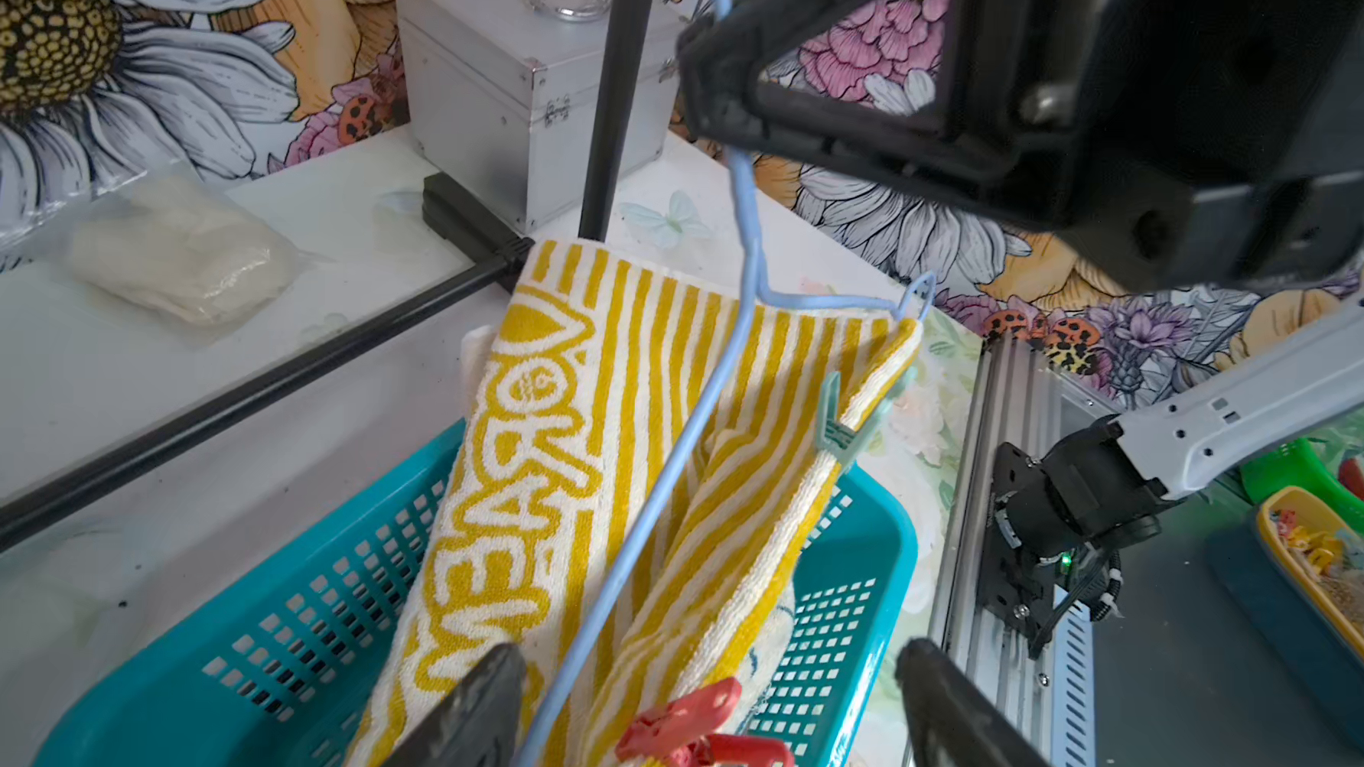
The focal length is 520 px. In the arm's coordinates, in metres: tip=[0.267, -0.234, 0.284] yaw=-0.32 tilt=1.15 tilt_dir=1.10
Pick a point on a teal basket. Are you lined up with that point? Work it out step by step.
Teal basket: pixel (216, 726)
Going straight down, the gripper lands at: (563, 761)
Gap right in the image ~ -0.156 m
Gap up in the image ~ 0.005 m
Image right, in the arm's axes = (cos(yaw), sin(yaw)) = (cos(-0.32), sin(-0.32)) = (0.949, -0.315)
Image up, in the arm's axes = (-sin(yaw), cos(yaw)) = (0.315, 0.949)
Move = gap right * image right + gap up * image up = -0.156 * (0.949, -0.315) + 0.005 * (0.315, 0.949) = (-0.146, 0.054) m
New position = tip + move = (0.267, -0.234) + (-0.146, 0.054) = (0.121, -0.180) m
Length of the move = sqrt((-0.146)**2 + 0.054**2) = 0.156 m
Lined up (within 0.02 m)? 0.156 >= 0.02, so no
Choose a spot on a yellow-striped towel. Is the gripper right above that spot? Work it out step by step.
Yellow-striped towel: pixel (614, 331)
Going straight down, the gripper lands at: (563, 761)
Gap right in the image ~ -0.019 m (as if seen from straight overhead; perspective puts the point's pixel right of the landing spot)
Gap up in the image ~ 0.197 m
Image right, in the arm's axes = (cos(yaw), sin(yaw)) = (cos(-0.32), sin(-0.32)) = (0.949, -0.315)
Image up, in the arm's axes = (-sin(yaw), cos(yaw)) = (0.315, 0.949)
Move = gap right * image right + gap up * image up = -0.019 * (0.949, -0.315) + 0.197 * (0.315, 0.949) = (0.044, 0.193) m
New position = tip + move = (0.267, -0.234) + (0.044, 0.193) = (0.311, -0.041) m
Length of the move = sqrt(0.044**2 + 0.193**2) = 0.198 m
Lined up (within 0.02 m)? 0.198 >= 0.02, so no
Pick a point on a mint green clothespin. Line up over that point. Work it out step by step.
Mint green clothespin: pixel (844, 446)
Going straight down, the gripper lands at: (563, 761)
Gap right in the image ~ 0.066 m
Gap up in the image ~ 0.084 m
Image right, in the arm's axes = (cos(yaw), sin(yaw)) = (cos(-0.32), sin(-0.32)) = (0.949, -0.315)
Image up, in the arm's axes = (-sin(yaw), cos(yaw)) = (0.315, 0.949)
Move = gap right * image right + gap up * image up = 0.066 * (0.949, -0.315) + 0.084 * (0.315, 0.949) = (0.089, 0.059) m
New position = tip + move = (0.267, -0.234) + (0.089, 0.059) = (0.356, -0.175) m
Length of the move = sqrt(0.089**2 + 0.059**2) = 0.107 m
Lined up to begin with (within 0.02 m)? 0.107 >= 0.02, so no
